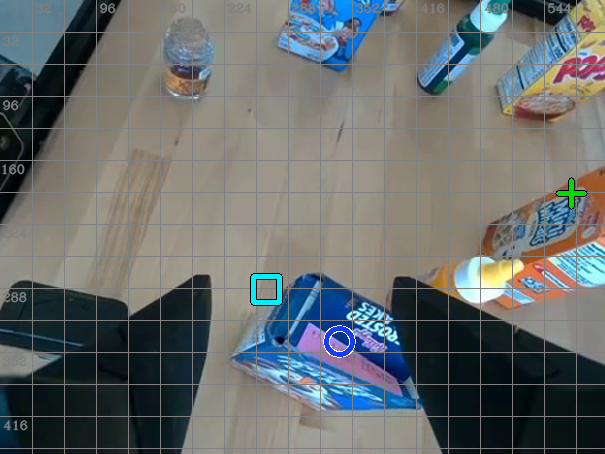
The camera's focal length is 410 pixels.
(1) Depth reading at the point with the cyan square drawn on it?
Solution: approximately 31.2 cm
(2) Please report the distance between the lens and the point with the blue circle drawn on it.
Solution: approximately 18.8 cm
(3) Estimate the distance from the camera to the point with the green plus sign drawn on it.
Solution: approximately 32.2 cm
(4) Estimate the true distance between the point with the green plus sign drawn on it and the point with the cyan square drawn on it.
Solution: approximately 24.0 cm
